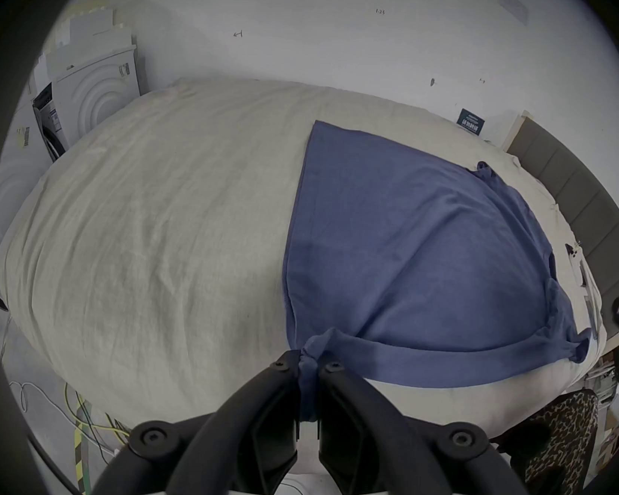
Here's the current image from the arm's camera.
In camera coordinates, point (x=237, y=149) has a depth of 312mm.
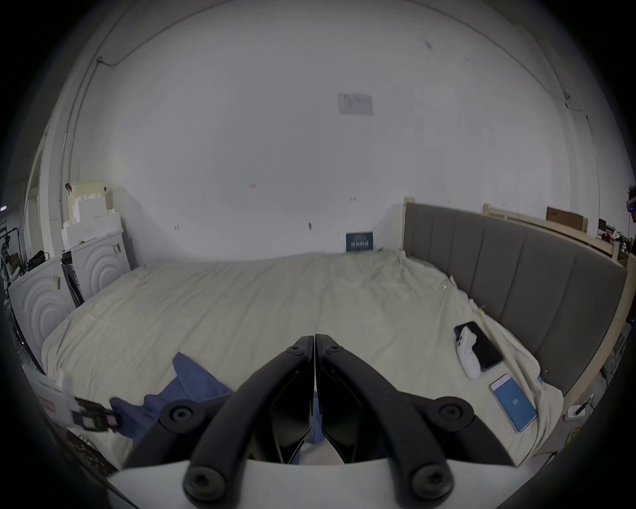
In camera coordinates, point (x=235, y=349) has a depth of 423mm.
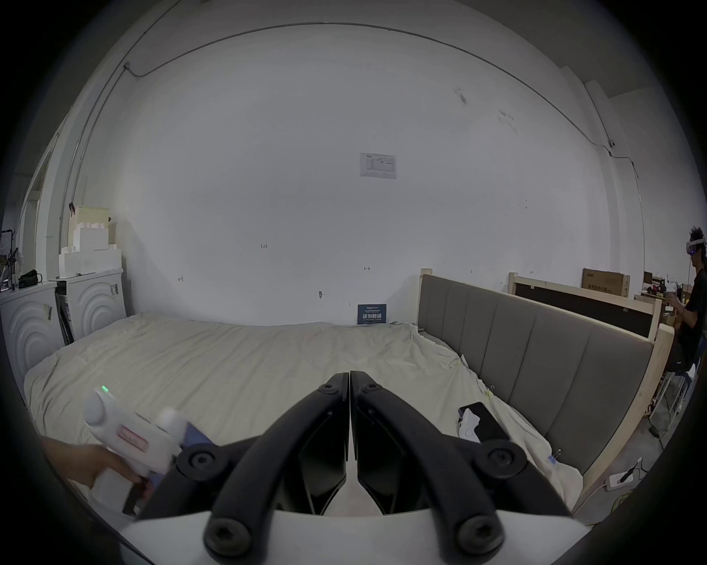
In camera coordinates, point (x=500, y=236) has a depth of 1286mm.
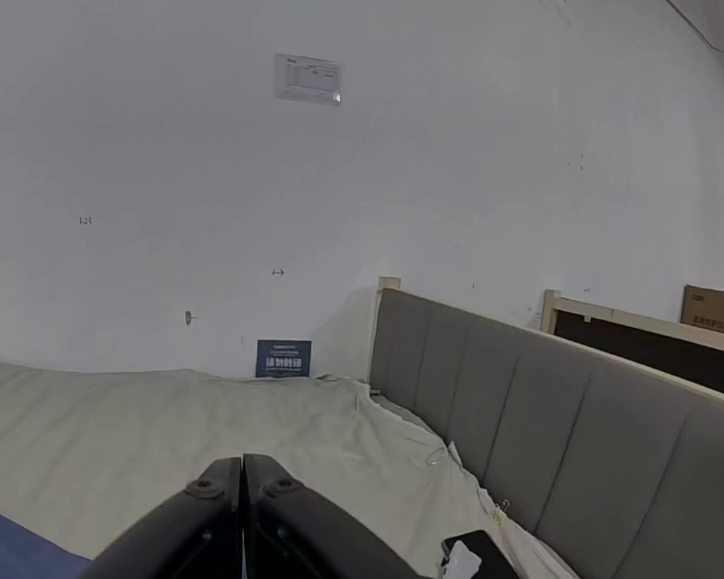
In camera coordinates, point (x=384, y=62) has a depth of 1264mm.
